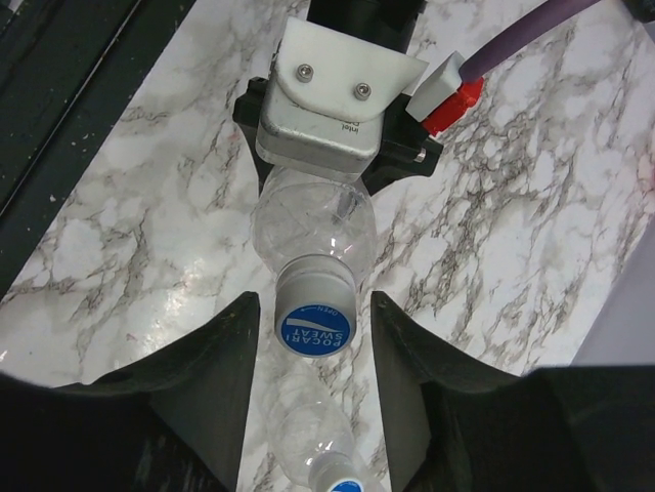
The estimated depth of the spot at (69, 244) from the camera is thirty-six centimetres.
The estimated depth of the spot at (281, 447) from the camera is thirty centimetres.
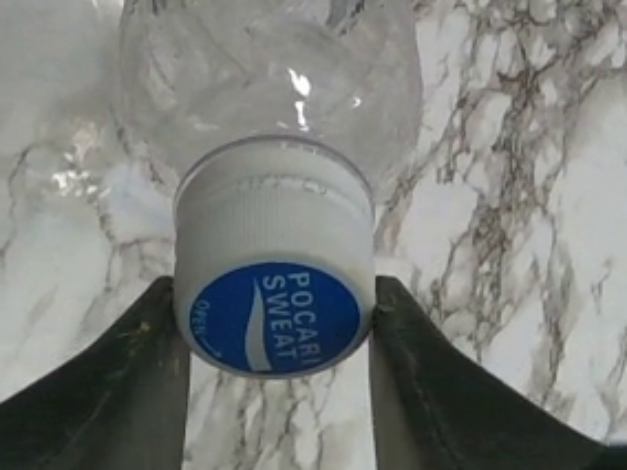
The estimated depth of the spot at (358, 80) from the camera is fourteen centimetres.
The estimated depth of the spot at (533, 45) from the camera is fifty centimetres.
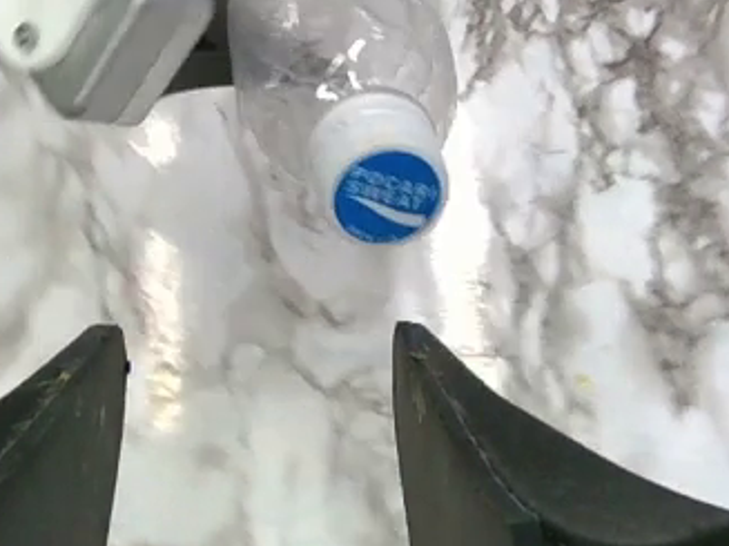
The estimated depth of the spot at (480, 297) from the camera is forty-seven centimetres.
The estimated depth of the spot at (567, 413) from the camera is forty-five centimetres.
